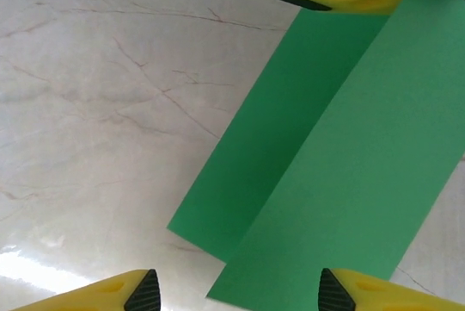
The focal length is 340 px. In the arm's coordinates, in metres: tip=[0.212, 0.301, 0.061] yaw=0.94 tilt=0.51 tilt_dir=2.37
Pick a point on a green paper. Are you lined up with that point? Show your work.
Green paper: at (322, 46)
Spot straight below the gripper: (229, 246)
Offset right in the image ≈ 0.042 m
Offset up in the image ≈ 0.086 m
Image right, in the arm's axes = (cos(yaw), sin(yaw)) = (cos(0.94), sin(0.94)) = (0.590, 0.808)
Image up, in the arm's axes = (-sin(yaw), cos(yaw)) = (-0.808, 0.590)
Move = offset right × image right + offset up × image up = 0.042 × (0.590, 0.808) + 0.086 × (-0.808, 0.590) = (-0.045, 0.085) m
Goal = tip + move = (0.212, 0.301) + (-0.045, 0.085) = (0.167, 0.386) m
Distance to move = √((-0.045)² + 0.085²) = 0.096 m
Lined up (within 0.02 m)? 0.096 ≥ 0.02, so no
